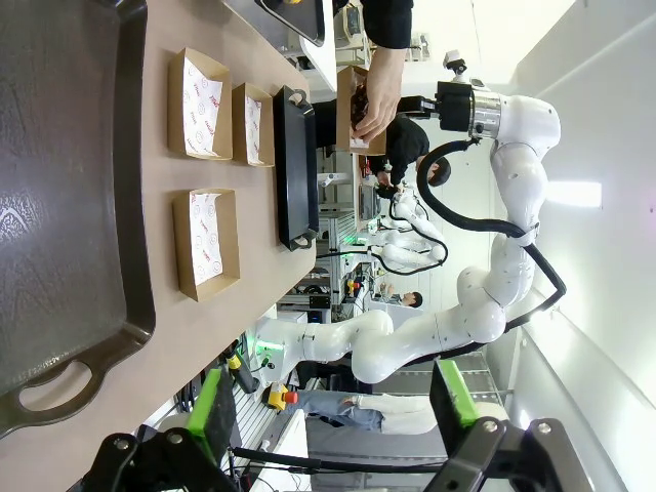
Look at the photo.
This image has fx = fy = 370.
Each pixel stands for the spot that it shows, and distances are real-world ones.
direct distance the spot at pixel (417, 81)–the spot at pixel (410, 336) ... 13.2 ft
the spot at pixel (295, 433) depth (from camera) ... 4.2 ft
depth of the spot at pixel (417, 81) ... 13.6 ft
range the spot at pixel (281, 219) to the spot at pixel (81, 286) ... 1.9 ft
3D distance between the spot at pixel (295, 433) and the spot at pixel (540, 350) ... 10.4 ft
